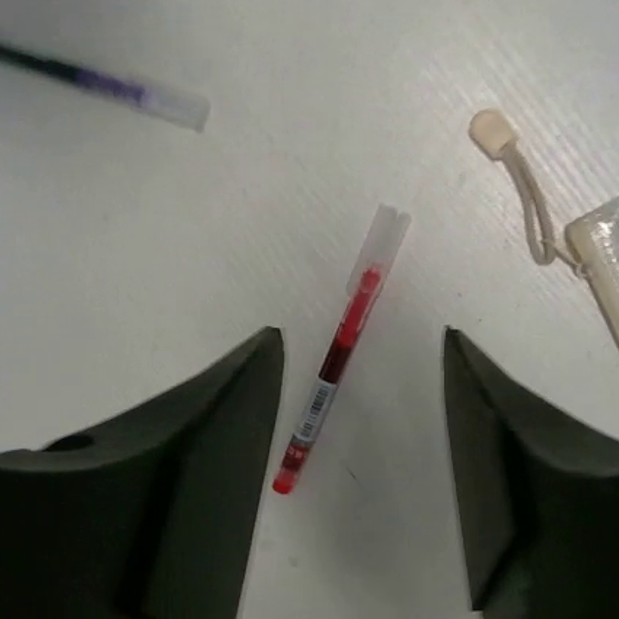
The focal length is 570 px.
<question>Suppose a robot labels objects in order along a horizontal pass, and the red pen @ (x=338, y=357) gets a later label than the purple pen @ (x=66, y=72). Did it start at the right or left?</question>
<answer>left</answer>
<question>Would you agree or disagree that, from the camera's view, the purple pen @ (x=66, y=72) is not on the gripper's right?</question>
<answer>agree</answer>
